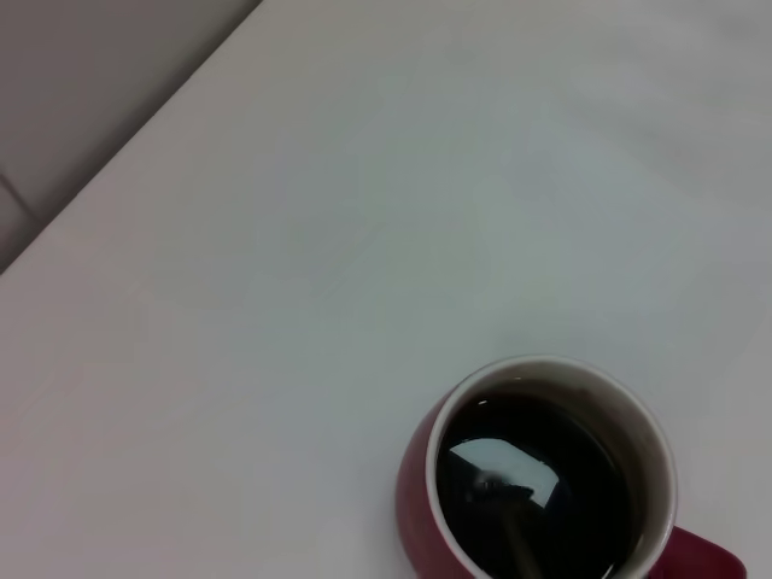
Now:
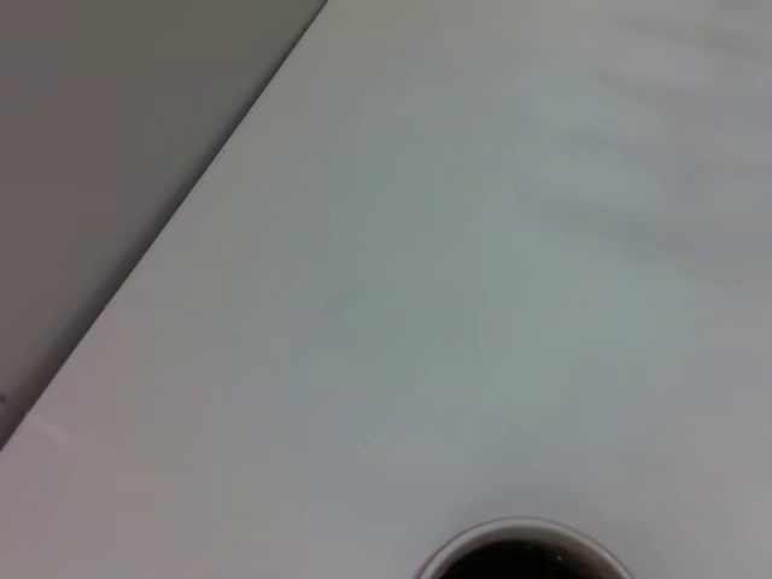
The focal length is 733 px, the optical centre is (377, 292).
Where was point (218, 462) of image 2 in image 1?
[241, 295]
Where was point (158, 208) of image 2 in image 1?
[200, 41]
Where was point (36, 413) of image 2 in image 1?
[60, 224]
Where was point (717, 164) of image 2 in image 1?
[766, 82]
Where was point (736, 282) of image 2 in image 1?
[769, 196]
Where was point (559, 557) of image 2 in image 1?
[577, 407]
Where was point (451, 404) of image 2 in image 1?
[476, 273]
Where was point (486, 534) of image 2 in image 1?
[519, 367]
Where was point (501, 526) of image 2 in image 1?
[535, 360]
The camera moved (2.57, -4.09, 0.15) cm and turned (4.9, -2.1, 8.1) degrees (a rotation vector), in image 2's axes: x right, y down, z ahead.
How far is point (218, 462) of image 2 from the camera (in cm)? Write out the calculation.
In image 1: (241, 295)
Lens distortion: small
With the camera's turn undone = (241, 295) rotated by (-4.9, 2.1, -8.1) degrees = (274, 375)
Disparity in y = 375 - 462 = -87 px
Pixels from centre = 375 - 292 = 83 px
Depth = (focal length * move down - pixels from centre * move ahead) / disparity = (733 * (-4.09) - 83 * 0.15) / (-87) = (-2997.97 - 12.45) / (-87) = -3010.42 / (-87) = 34.6 cm
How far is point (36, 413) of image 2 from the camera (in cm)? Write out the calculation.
In image 1: (60, 224)
Lens distortion: small
With the camera's turn undone = (60, 224) rotated by (-4.9, 2.1, -8.1) degrees = (90, 330)
Disparity in y = 330 - 413 = -83 px
Pixels from centre = 330 - 292 = 38 px
Depth = (focal length * move down - pixels from centre * move ahead) / disparity = (733 * (-4.09) - 38 * 0.15) / (-83) = (-2997.97 - 5.7) / (-83) = -3003.67 / (-83) = 36.2 cm
